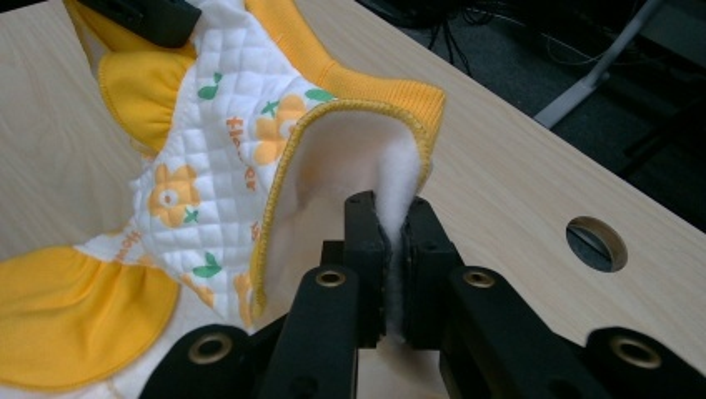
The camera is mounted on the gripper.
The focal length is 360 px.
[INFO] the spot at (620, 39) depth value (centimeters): 124.3
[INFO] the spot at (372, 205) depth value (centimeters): 9.6
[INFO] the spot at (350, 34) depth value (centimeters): 40.5
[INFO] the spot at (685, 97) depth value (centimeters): 146.2
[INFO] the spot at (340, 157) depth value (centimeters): 10.7
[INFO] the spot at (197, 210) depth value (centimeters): 16.2
